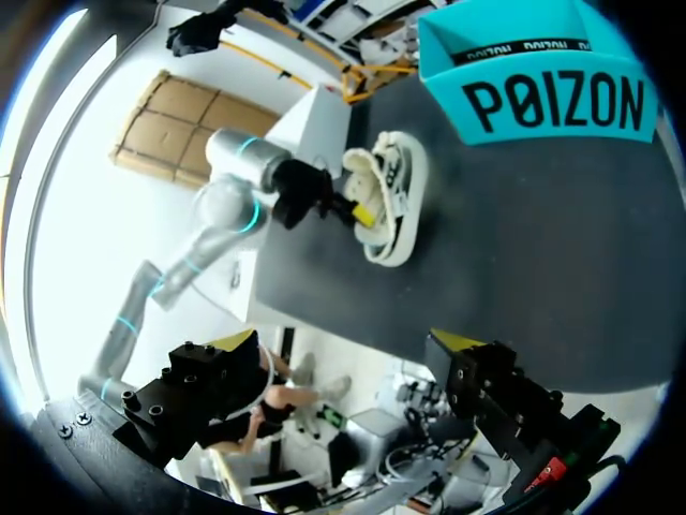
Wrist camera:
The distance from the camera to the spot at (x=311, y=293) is fifty-five centimetres.
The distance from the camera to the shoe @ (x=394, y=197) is thirty-four centimetres.
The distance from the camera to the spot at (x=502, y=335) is twenty-two centimetres.
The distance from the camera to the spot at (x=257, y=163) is thirty-six centimetres.
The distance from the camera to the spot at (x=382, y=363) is one hundred seventeen centimetres.
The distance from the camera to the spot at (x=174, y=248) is one hundred twenty-four centimetres.
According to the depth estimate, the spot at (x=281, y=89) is one hundred sixty-eight centimetres from the camera.
